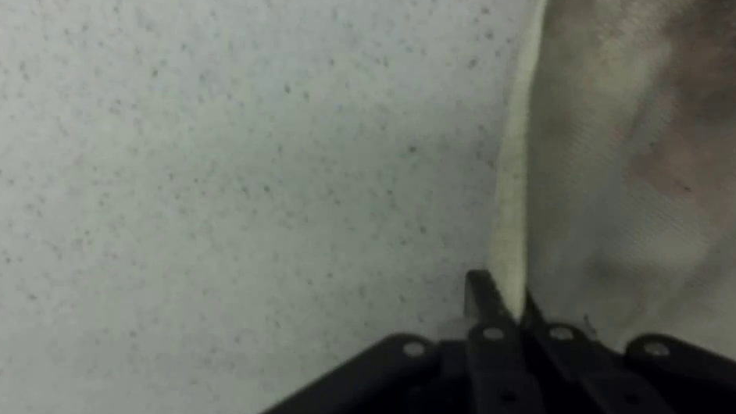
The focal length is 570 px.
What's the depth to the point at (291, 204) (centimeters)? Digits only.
22.1

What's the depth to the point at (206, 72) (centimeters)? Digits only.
19.8

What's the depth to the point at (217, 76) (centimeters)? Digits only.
19.9

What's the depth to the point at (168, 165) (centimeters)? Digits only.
21.2

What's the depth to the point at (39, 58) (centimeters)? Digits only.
19.4

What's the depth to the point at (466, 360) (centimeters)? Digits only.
11.8

